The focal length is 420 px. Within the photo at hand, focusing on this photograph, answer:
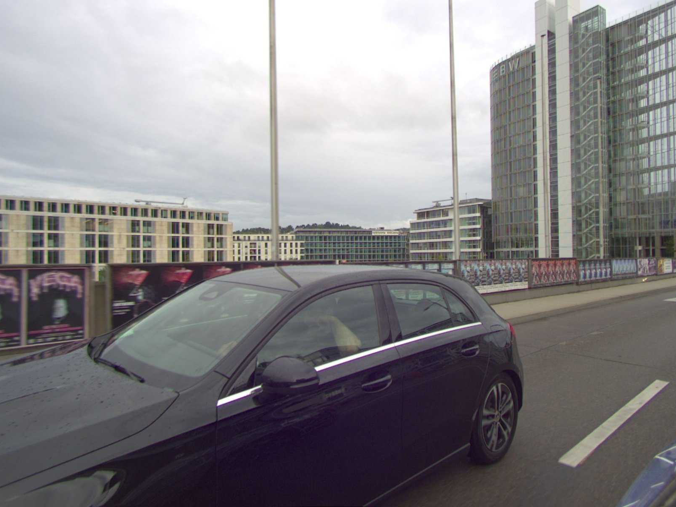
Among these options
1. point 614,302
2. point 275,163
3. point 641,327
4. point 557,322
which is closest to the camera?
point 275,163

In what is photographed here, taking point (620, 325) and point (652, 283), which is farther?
point (652, 283)

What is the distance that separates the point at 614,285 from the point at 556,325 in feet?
37.3

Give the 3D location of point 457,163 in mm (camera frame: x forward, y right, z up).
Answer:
(11306, 3198, 2339)

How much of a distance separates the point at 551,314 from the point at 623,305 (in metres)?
3.51

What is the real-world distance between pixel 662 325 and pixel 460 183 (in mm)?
5324

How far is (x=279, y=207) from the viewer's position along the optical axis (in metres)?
7.41

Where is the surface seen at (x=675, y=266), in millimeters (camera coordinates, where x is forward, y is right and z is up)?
(25850, 20487, -753)

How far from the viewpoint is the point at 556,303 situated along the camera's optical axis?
11.4 m

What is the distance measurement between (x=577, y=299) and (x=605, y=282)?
21.6 feet

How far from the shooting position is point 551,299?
12447 millimetres

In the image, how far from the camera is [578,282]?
15.7 metres

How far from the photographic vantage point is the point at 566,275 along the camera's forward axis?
14.8 metres

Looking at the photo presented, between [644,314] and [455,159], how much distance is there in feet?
18.9

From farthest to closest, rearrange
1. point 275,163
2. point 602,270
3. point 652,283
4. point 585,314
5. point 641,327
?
point 652,283
point 602,270
point 585,314
point 641,327
point 275,163

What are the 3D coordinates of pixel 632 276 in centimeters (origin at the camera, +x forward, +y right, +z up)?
(2001, 1384, -104)

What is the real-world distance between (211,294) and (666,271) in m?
28.6

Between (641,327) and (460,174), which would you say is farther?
(460,174)

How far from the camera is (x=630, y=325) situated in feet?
28.5

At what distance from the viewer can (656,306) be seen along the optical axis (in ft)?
39.4

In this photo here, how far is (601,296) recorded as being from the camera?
13.2 m

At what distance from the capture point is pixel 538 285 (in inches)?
532

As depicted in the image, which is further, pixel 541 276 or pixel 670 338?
pixel 541 276
